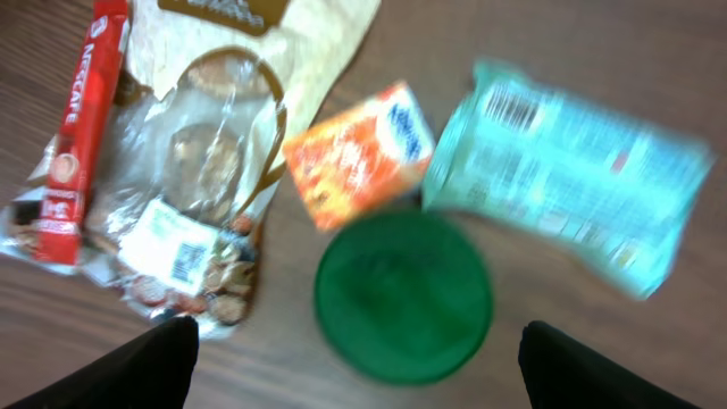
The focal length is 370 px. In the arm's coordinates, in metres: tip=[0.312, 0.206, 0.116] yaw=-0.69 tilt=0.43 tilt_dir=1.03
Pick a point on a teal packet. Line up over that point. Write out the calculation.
Teal packet: pixel (549, 164)
Where the gripper would land: (375, 261)
Gap right in the picture ~ 0.086 m
Gap up in the picture ~ 0.054 m
Picture right, in the arm's axes = (cos(yaw), sin(yaw)) = (cos(-0.69), sin(-0.69)) = (0.771, -0.637)
Picture up, in the arm's axes = (-sin(yaw), cos(yaw)) = (0.637, 0.771)
Move = gap right * picture right + gap up * picture up = 0.086 * (0.771, -0.637) + 0.054 * (0.637, 0.771) = (0.101, -0.013) m
Target = tip + move = (0.312, 0.206) + (0.101, -0.013) = (0.413, 0.193) m
Length of the move = sqrt(0.101**2 + (-0.013)**2) = 0.102 m
Already lined up (within 0.02 m)? 0.102 >= 0.02, so no
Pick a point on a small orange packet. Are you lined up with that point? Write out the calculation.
Small orange packet: pixel (359, 158)
Where the gripper would land: (375, 261)
Gap right in the picture ~ -0.007 m
Gap up in the picture ~ 0.058 m
Picture right, in the arm's axes = (cos(yaw), sin(yaw)) = (cos(-0.69), sin(-0.69)) = (0.771, -0.637)
Picture up, in the arm's axes = (-sin(yaw), cos(yaw)) = (0.637, 0.771)
Move = gap right * picture right + gap up * picture up = -0.007 * (0.771, -0.637) + 0.058 * (0.637, 0.771) = (0.032, 0.049) m
Target = tip + move = (0.312, 0.206) + (0.032, 0.049) = (0.344, 0.255) m
Length of the move = sqrt(0.032**2 + 0.049**2) = 0.059 m
Lined up (within 0.02 m)? 0.059 >= 0.02, so no
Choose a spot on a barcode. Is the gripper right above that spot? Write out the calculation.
Barcode: pixel (511, 109)
Where the gripper would land: (375, 261)
Gap right in the picture ~ 0.069 m
Gap up in the picture ~ 0.081 m
Picture right, in the arm's axes = (cos(yaw), sin(yaw)) = (cos(-0.69), sin(-0.69)) = (0.771, -0.637)
Picture up, in the arm's axes = (-sin(yaw), cos(yaw)) = (0.637, 0.771)
Move = gap right * picture right + gap up * picture up = 0.069 * (0.771, -0.637) + 0.081 * (0.637, 0.771) = (0.105, 0.018) m
Target = tip + move = (0.312, 0.206) + (0.105, 0.018) = (0.417, 0.224) m
Length of the move = sqrt(0.105**2 + 0.018**2) = 0.107 m
Lined up (within 0.02 m)? 0.107 >= 0.02, so no
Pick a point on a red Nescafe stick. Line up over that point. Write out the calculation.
Red Nescafe stick: pixel (107, 35)
Where the gripper would land: (375, 261)
Gap right in the picture ~ -0.153 m
Gap up in the picture ~ 0.130 m
Picture right, in the arm's axes = (cos(yaw), sin(yaw)) = (cos(-0.69), sin(-0.69)) = (0.771, -0.637)
Picture up, in the arm's axes = (-sin(yaw), cos(yaw)) = (0.637, 0.771)
Move = gap right * picture right + gap up * picture up = -0.153 * (0.771, -0.637) + 0.130 * (0.637, 0.771) = (-0.035, 0.198) m
Target = tip + move = (0.312, 0.206) + (-0.035, 0.198) = (0.277, 0.404) m
Length of the move = sqrt((-0.035)**2 + 0.198**2) = 0.201 m
Already lined up (within 0.02 m)? 0.201 >= 0.02, so no
